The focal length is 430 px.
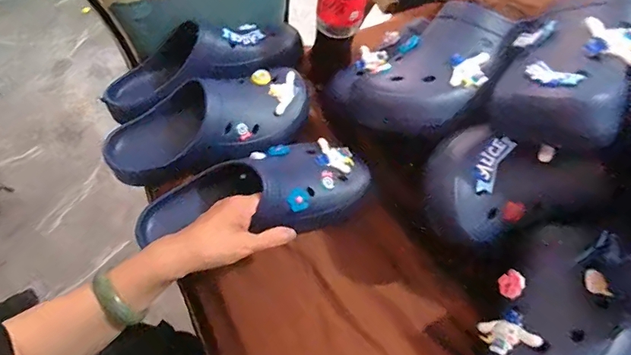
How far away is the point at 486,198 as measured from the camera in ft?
1.42

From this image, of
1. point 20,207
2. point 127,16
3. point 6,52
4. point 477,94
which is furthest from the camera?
point 6,52

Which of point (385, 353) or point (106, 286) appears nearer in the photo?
point (106, 286)

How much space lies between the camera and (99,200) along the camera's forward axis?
1170 millimetres

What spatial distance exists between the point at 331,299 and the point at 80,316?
0.27 meters

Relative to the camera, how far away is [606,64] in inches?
15.62

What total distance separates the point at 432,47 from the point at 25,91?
1.35m

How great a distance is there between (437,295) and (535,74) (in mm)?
246

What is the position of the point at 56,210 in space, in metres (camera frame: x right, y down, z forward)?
(-0.716, 0.092, 1.120)

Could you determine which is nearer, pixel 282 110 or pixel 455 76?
pixel 455 76

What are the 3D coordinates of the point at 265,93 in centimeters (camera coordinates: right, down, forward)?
(-6.6, -11.1, 55.4)

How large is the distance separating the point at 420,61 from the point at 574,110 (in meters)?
0.17

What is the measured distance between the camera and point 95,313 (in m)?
0.41

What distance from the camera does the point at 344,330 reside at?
1.632ft

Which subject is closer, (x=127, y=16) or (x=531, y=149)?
(x=531, y=149)

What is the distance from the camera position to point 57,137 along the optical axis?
121.4 cm

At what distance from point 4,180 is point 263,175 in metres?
1.04

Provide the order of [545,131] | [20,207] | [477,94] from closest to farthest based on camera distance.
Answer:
[545,131]
[477,94]
[20,207]

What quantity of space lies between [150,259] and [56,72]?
1.24 m

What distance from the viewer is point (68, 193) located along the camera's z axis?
114.3 cm

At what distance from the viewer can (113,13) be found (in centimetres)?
52.8

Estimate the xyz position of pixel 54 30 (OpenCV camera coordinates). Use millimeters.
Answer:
(-941, -531, 1419)

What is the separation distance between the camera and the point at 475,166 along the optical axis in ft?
1.41
